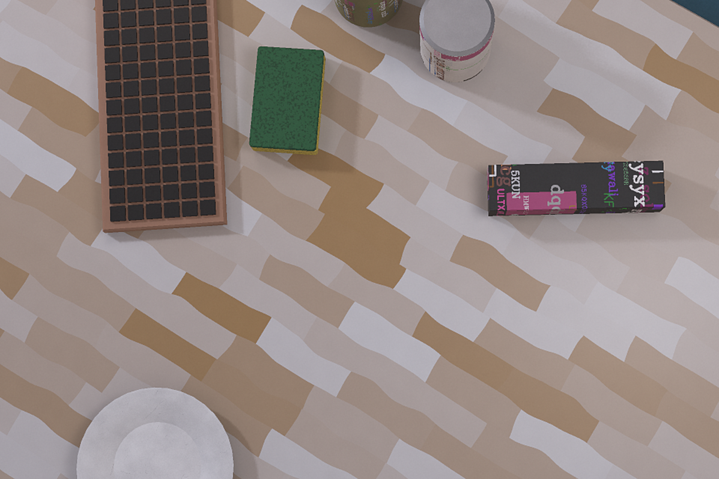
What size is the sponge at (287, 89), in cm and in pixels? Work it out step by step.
Physical span: about 11.1 cm
Edges: (283, 152), (291, 48)
Span in the image = sqrt((291 - 283)^2 + (152 - 48)^2) = 104 px
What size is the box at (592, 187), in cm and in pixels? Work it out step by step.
Physical span: about 17.7 cm
Edges: (488, 190), (664, 186)
Span in the image = sqrt((664 - 488)^2 + (190 - 186)^2) = 176 px
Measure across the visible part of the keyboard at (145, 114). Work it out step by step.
Physical span: about 13.0 cm
Edges: (99, 116), (221, 112)
Span in the image = sqrt((221 - 99)^2 + (116 - 112)^2) = 122 px
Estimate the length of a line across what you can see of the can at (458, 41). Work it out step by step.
Physical span: about 7.0 cm
Edges: (420, 41), (491, 41)
Span in the image = 491 - 420 = 71 px
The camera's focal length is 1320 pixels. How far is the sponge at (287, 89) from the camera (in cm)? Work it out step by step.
Distance from the camera = focal length * physical span / span in the image = 1320 * 11.1 / 104 = 140.9 cm
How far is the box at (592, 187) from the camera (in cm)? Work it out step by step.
Distance from the camera = focal length * physical span / span in the image = 1320 * 17.7 / 176 = 132.8 cm
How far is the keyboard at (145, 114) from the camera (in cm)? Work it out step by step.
Distance from the camera = focal length * physical span / span in the image = 1320 * 13.0 / 122 = 140.7 cm
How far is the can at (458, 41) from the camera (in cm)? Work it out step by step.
Distance from the camera = focal length * physical span / span in the image = 1320 * 7.0 / 71 = 130.1 cm
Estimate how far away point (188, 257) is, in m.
1.392
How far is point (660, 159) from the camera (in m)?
1.379
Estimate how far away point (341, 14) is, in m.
1.407
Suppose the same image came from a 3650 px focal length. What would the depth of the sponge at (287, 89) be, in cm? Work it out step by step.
Distance from the camera = focal length * physical span / span in the image = 3650 * 11.1 / 104 = 389.6 cm
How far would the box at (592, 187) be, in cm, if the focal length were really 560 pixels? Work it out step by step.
Distance from the camera = focal length * physical span / span in the image = 560 * 17.7 / 176 = 56.3 cm
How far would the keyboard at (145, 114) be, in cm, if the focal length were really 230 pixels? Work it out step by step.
Distance from the camera = focal length * physical span / span in the image = 230 * 13.0 / 122 = 24.5 cm
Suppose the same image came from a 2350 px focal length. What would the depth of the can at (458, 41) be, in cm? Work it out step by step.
Distance from the camera = focal length * physical span / span in the image = 2350 * 7.0 / 71 = 231.7 cm
